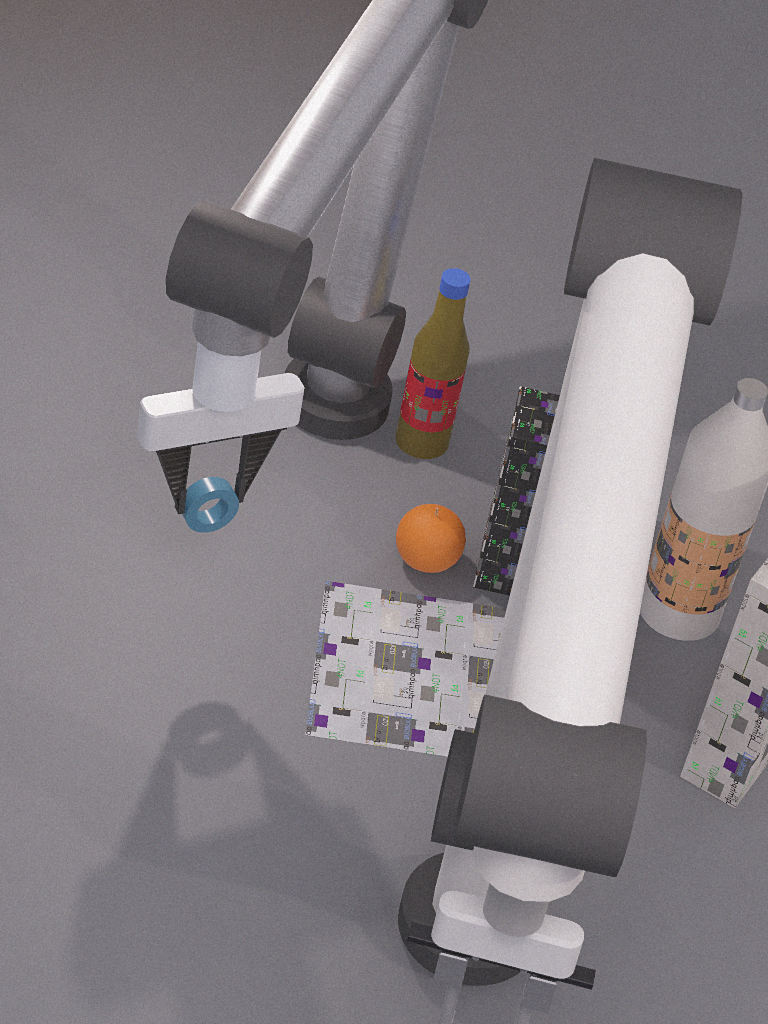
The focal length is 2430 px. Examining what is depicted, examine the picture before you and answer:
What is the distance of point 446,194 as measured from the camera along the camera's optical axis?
2.997 m

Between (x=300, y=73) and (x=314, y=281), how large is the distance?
2.060 ft

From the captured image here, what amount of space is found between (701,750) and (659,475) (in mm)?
737

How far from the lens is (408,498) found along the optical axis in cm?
260.0

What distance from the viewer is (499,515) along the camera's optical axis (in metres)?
2.442

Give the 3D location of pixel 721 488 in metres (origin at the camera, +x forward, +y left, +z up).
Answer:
(2.357, -0.328, 0.023)

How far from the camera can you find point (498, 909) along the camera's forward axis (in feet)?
5.370

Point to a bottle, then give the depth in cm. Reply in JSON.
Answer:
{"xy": [436, 373], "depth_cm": 256.2}

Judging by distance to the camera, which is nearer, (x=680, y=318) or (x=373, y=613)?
(x=680, y=318)

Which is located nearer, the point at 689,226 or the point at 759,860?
the point at 689,226

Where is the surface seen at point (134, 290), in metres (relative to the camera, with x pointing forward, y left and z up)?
(2.781, 0.286, 0.254)

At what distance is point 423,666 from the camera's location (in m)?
2.429

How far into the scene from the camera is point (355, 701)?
238.3cm

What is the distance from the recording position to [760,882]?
7.526 feet

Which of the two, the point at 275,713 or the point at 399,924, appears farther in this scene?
the point at 275,713

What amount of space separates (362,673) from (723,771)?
1.205ft

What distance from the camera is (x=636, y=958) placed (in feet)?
7.252

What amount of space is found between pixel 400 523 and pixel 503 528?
11.5cm
